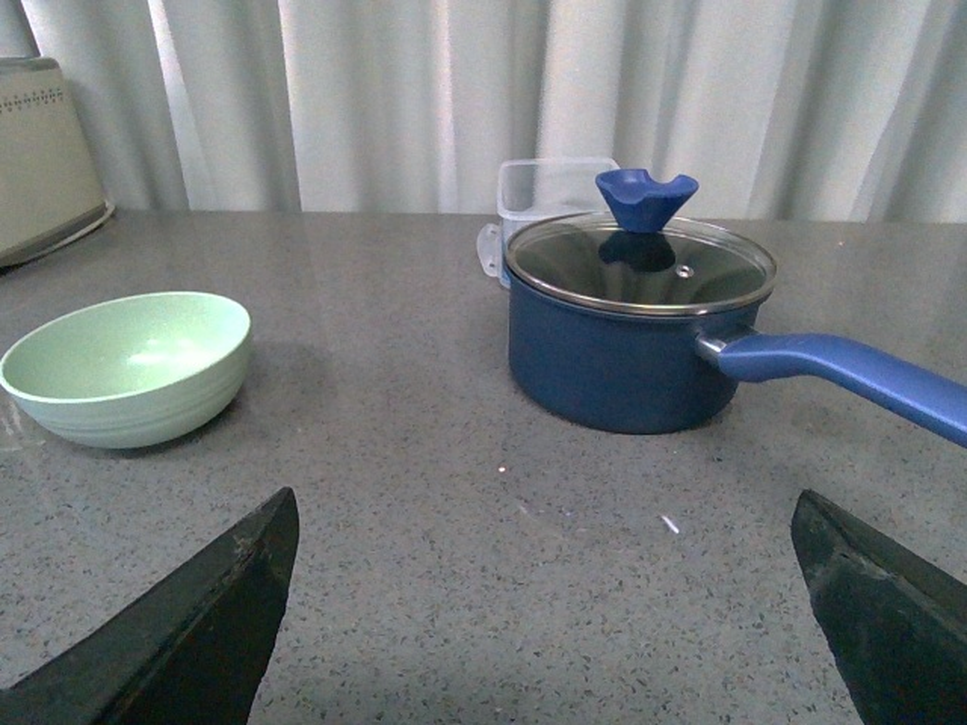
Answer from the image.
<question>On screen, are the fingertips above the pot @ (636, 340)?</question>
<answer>no</answer>
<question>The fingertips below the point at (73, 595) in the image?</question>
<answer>no</answer>
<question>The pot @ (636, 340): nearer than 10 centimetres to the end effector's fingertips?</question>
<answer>no</answer>
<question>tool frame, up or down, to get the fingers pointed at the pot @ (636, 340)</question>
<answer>down</answer>
